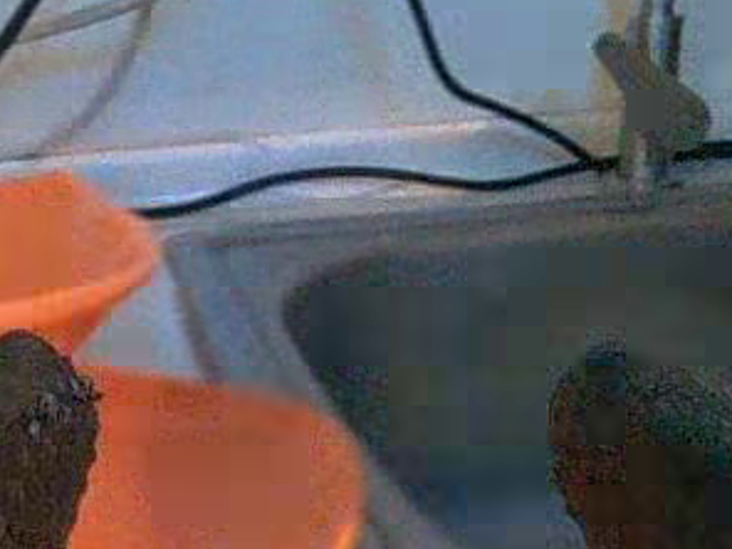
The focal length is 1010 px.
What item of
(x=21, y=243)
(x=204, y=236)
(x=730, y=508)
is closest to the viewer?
(x=730, y=508)

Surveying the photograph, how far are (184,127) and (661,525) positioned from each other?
48.7 centimetres

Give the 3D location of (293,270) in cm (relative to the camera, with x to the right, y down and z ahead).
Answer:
(-3.3, -0.1, 44.5)

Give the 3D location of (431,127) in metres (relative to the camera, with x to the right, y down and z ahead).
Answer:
(0.035, -0.082, 0.576)

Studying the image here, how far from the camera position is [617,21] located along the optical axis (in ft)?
1.929

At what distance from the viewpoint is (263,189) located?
55.3 cm

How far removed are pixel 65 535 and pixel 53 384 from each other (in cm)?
1.6

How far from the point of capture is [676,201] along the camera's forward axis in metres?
0.552

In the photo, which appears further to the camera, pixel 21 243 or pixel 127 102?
pixel 127 102

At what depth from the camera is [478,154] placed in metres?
0.577

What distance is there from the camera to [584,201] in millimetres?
546

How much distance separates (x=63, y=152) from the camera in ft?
1.735

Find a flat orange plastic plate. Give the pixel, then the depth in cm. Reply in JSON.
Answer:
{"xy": [204, 523], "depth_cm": 20.1}

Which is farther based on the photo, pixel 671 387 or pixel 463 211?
pixel 463 211

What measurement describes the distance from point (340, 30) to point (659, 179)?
0.188 metres

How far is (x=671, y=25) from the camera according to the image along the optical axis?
1.787 feet

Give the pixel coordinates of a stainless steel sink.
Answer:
[624, 327]

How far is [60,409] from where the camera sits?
89 millimetres

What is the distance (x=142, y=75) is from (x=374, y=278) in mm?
172
